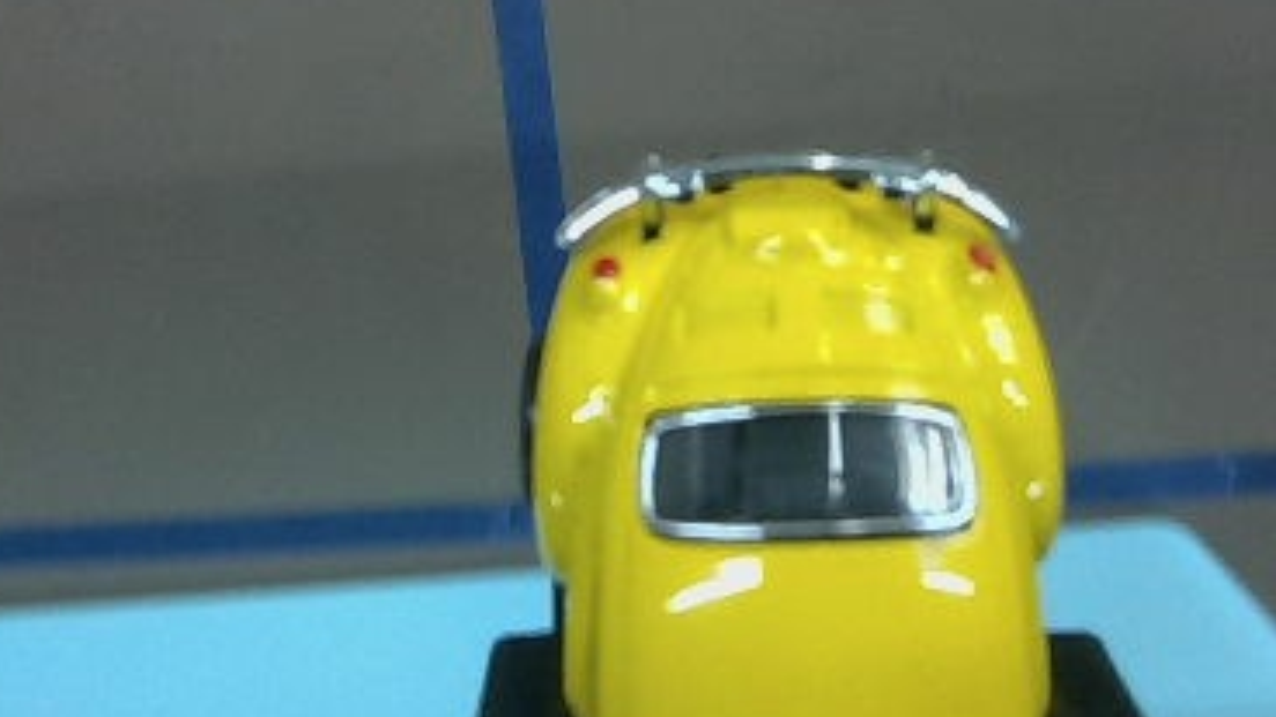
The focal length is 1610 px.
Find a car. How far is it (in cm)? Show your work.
Location: (795, 431)
Edges: (546, 564), (1035, 564)
Size in pixels = 1035 − 546 = 489 px
Real size ≈ 4.3 cm
Depth = focal length × real size ÷ size in pixels = 1610 × 4.3 ÷ 489 = 14.2 cm
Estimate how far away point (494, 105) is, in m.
0.325
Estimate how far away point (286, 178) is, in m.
0.331
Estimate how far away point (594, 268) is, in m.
0.151
